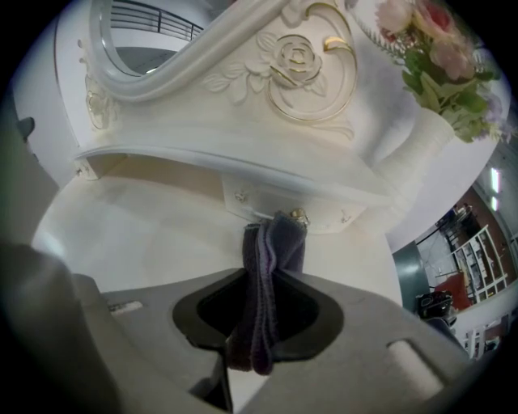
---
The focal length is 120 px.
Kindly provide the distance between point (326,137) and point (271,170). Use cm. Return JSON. {"estimate_cm": 14.9}
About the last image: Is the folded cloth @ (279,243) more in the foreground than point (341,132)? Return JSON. {"estimate": true}
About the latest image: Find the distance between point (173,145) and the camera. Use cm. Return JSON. {"estimate_cm": 9.5}
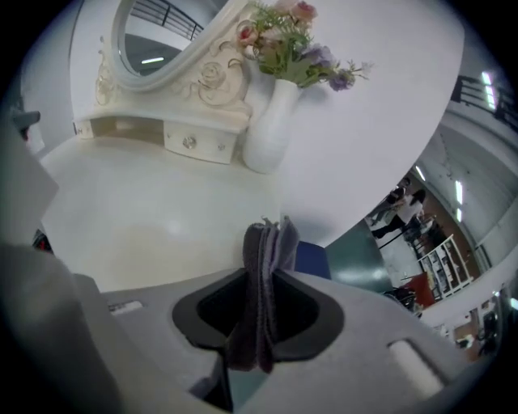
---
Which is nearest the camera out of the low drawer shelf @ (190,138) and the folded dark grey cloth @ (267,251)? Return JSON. {"estimate": "folded dark grey cloth"}
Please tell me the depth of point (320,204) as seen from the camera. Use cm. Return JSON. {"estimate_cm": 47.9}
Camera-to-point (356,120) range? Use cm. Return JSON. {"estimate_cm": 25.6}
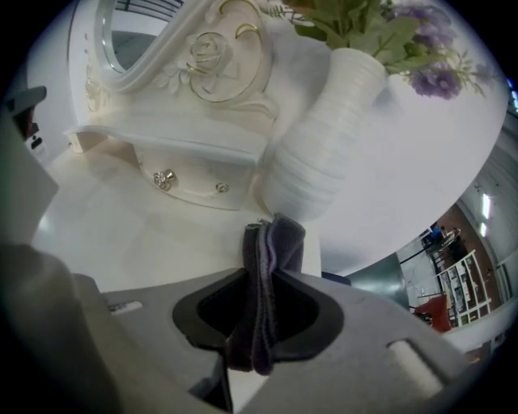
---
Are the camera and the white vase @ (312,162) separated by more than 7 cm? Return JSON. {"estimate": true}
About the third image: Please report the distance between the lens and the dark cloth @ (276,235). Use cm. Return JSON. {"estimate_cm": 11.1}
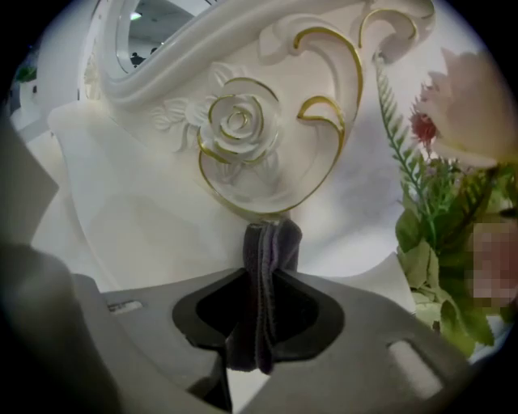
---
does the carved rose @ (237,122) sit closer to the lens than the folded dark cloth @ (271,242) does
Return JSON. {"estimate": true}
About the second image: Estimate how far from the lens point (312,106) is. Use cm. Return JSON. {"estimate_cm": 25.5}
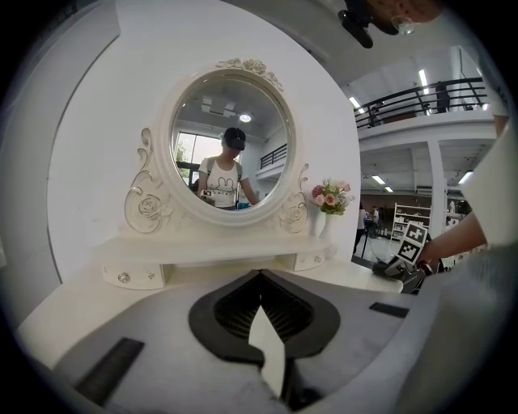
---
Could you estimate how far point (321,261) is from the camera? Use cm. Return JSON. {"estimate_cm": 42.2}
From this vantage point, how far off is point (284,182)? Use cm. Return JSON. {"estimate_cm": 46.8}
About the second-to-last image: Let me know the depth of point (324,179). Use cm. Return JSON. {"estimate_cm": 9.3}
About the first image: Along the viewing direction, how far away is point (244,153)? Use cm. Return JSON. {"estimate_cm": 9.6}
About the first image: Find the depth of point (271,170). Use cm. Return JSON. {"estimate_cm": 8.8}
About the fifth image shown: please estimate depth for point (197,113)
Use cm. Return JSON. {"estimate_cm": 34.6}
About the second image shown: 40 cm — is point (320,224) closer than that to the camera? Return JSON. {"estimate": false}
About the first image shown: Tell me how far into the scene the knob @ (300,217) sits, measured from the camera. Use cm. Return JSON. {"estimate_cm": 12.3}
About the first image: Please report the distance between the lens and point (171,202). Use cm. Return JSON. {"estimate_cm": 16.2}
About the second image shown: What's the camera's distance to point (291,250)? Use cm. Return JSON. {"estimate_cm": 11.3}
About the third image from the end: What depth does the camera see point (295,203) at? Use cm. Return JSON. {"estimate_cm": 12.9}
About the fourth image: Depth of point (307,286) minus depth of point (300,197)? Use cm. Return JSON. {"estimate_cm": -4.0}
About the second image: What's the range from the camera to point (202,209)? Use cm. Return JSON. {"estimate_cm": 17.4}
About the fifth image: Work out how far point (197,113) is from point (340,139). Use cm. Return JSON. {"estimate_cm": 84.1}
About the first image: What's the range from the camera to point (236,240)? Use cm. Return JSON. {"estimate_cm": 14.2}
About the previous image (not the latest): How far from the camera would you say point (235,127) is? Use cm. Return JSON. {"estimate_cm": 7.6}
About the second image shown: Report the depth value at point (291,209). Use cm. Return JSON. {"estimate_cm": 50.3}
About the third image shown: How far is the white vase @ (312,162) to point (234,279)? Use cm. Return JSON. {"estimate_cm": 11.8}
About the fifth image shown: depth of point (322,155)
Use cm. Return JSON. {"estimate_cm": 56.7}
